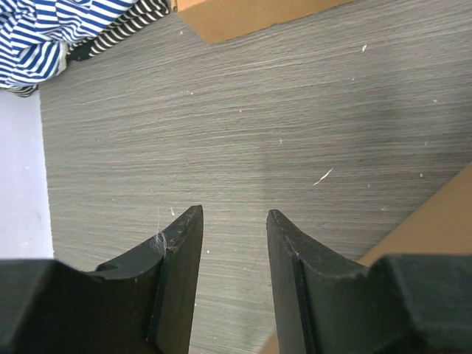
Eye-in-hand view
Question: How far is the cardboard seen at (438, 228) from me, looking through this camera?
A: 0.248 m B: 0.129 m
Answer: A: 0.248 m

Question: How far ahead of the fingertips is the cloth seen at (38, 29), measured along the gripper's pointing direction?
A: 0.123 m B: 0.244 m
Answer: B: 0.244 m

Question: how much to nudge the hand left or right for the cloth seen at (38, 29)
A: 0.217 m left B: 0.217 m right
Answer: A: 0.217 m left

Question: Does the cardboard seen at (438, 228) lie on the left-hand or right-hand side of the gripper?
A: right B: left
Answer: A: right

